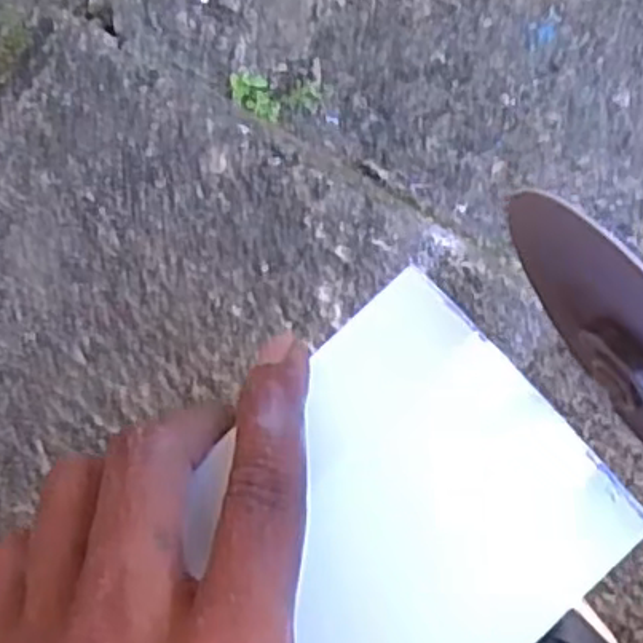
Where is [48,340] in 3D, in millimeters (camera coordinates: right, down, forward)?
(-136, 9, 466)

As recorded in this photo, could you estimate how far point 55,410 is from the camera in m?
0.468

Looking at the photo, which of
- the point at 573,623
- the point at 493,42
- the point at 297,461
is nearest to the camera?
the point at 297,461

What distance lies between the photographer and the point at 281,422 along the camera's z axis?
0.234 metres

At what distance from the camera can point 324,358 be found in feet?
0.822

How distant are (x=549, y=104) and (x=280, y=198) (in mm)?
188

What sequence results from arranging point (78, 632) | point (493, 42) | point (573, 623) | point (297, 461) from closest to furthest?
point (78, 632), point (297, 461), point (573, 623), point (493, 42)

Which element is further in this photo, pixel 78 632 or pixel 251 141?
pixel 251 141

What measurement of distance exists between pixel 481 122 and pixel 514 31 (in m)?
0.057

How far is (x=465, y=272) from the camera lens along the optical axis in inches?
17.96

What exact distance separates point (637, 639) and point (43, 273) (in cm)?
34.7

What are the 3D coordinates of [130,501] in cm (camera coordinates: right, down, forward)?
(-4.5, 4.2, 22.2)

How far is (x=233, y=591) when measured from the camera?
8.18 inches

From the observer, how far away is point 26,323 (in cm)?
46.7

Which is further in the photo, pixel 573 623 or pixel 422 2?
pixel 422 2

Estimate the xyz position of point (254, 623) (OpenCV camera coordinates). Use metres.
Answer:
(-0.014, 0.065, 0.203)

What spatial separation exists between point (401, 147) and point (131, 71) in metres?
0.166

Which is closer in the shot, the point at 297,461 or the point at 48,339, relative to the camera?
the point at 297,461

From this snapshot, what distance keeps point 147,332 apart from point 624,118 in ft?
0.990

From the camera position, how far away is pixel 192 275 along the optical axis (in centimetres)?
46.0

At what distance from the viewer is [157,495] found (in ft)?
0.741

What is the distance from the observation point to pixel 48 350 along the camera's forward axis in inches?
18.38

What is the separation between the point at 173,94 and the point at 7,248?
0.112m
